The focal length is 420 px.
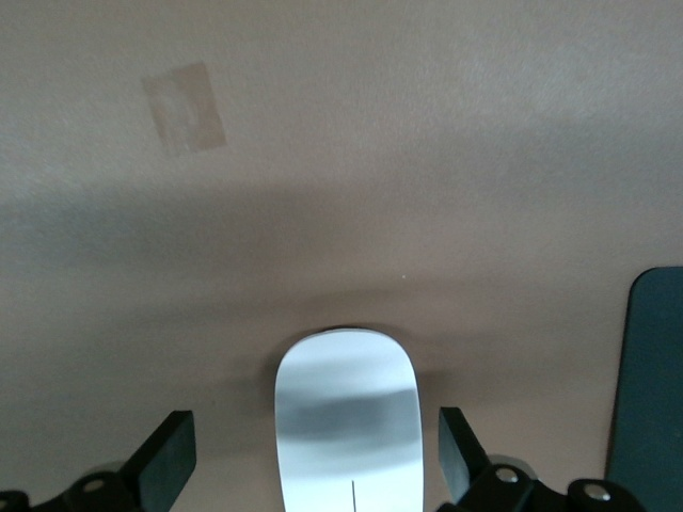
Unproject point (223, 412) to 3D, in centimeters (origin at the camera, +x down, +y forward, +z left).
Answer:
(6.5, 17.7, 5.2)

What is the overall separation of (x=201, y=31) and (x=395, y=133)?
7.8cm

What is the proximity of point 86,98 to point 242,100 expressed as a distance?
5.5 centimetres

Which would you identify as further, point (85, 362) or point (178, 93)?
point (85, 362)

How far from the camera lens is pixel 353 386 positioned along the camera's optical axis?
0.546 feet

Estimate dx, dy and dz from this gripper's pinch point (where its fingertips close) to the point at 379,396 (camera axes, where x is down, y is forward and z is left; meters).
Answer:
(-0.008, 0.002, -0.024)

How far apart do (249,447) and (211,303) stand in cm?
6.8

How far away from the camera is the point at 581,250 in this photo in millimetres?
170

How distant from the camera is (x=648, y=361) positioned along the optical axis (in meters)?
0.183

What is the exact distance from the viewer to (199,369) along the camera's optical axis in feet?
0.565

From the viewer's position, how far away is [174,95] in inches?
5.85

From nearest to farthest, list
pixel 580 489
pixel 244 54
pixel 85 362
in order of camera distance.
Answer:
pixel 580 489 → pixel 244 54 → pixel 85 362

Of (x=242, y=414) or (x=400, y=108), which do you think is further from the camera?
(x=242, y=414)

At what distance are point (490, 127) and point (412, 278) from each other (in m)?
0.066

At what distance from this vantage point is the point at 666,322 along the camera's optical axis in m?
0.179

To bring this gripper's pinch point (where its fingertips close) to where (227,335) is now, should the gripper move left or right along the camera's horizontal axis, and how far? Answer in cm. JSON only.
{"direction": "left", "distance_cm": 3.8}

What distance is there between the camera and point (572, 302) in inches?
6.87

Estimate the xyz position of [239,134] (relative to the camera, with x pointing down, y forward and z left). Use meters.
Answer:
(-0.047, 0.153, 0.039)

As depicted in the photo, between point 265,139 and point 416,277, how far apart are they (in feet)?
0.263

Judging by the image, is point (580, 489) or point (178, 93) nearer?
point (580, 489)

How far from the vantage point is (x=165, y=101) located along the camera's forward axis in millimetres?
149

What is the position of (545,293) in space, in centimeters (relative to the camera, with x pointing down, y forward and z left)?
(1.4, 17.3, -8.5)

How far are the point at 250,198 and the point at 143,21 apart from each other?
0.231ft

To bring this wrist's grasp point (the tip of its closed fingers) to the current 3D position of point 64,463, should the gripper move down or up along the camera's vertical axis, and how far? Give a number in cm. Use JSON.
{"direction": "down", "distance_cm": 2.6}

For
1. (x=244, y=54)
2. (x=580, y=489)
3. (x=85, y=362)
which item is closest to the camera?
(x=580, y=489)

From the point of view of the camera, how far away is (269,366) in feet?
0.570

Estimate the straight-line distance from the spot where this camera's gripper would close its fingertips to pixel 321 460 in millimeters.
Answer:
19
